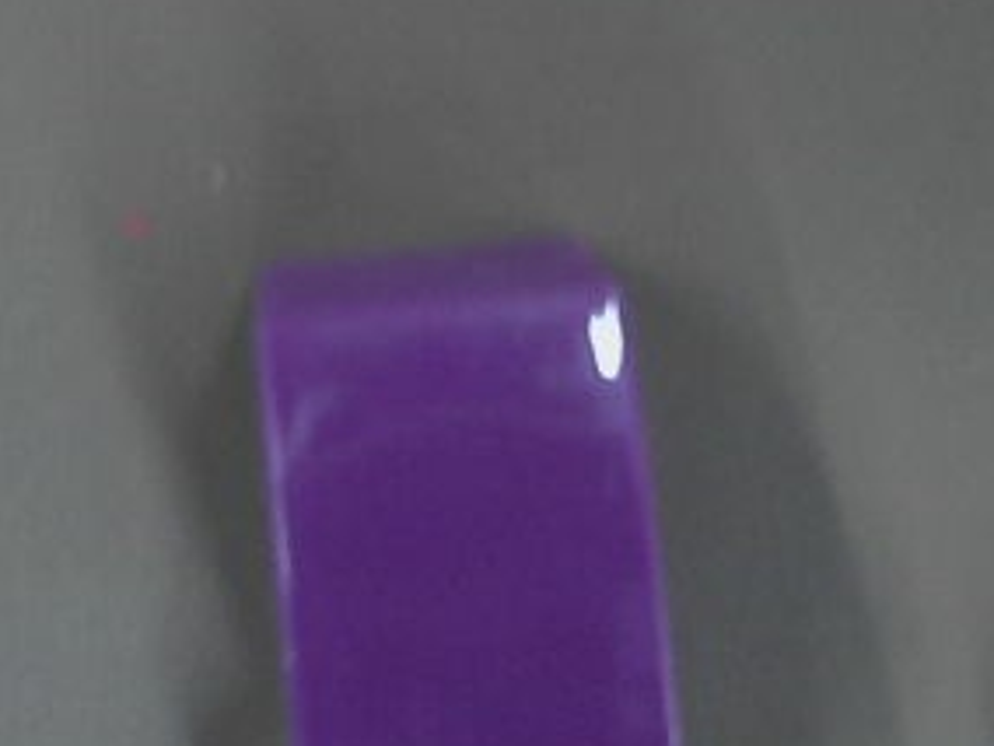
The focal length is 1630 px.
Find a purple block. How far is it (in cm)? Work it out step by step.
Location: (453, 432)
Opposite edges: (290, 671), (666, 637)
Span in pixels = √((666 - 290)² + (671 - 637)²) = 378 px
Actual span ≈ 3.0 cm
Distance = focal length × actual span / span in pixels = 1630 × 3.0 / 378 = 12.9 cm
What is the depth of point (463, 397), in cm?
13.0
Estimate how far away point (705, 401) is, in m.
0.16
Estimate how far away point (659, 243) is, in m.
0.16
